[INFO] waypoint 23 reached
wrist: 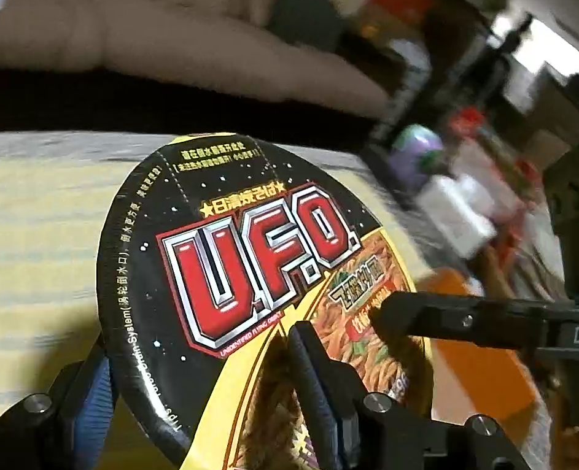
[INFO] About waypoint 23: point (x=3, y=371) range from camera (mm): 206
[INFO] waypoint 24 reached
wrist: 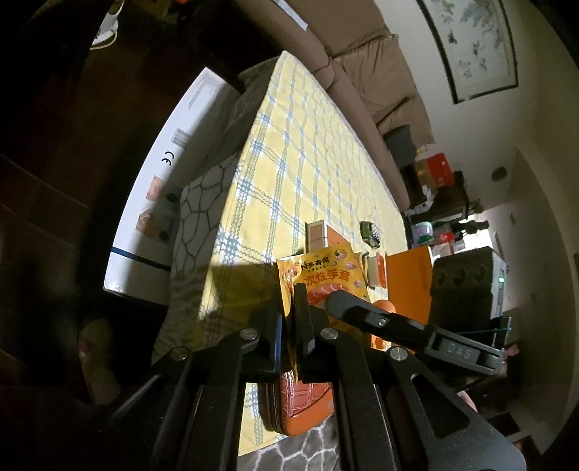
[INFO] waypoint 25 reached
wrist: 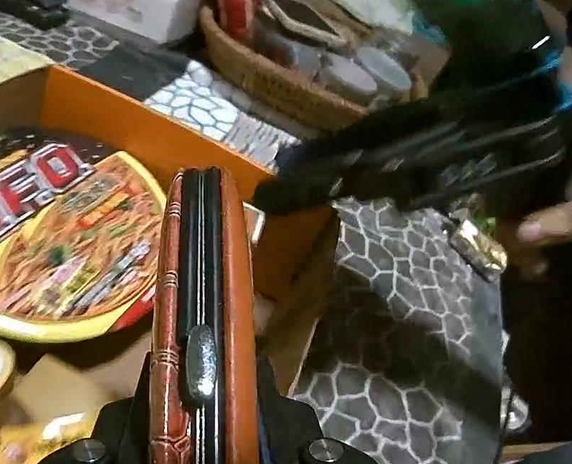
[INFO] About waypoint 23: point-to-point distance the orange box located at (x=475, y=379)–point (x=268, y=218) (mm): 468
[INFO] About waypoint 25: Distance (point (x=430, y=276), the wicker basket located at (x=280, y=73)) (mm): 266
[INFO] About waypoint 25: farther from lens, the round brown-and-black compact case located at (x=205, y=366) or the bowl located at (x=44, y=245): bowl
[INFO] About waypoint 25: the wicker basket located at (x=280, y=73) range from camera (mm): 459
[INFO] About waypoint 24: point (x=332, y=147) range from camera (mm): 332
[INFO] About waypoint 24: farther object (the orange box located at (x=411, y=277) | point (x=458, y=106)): point (x=458, y=106)
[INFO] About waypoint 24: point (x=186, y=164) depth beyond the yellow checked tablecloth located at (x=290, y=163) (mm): 46
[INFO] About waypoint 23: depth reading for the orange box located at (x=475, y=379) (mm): 467
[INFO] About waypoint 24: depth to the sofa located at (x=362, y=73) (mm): 1096
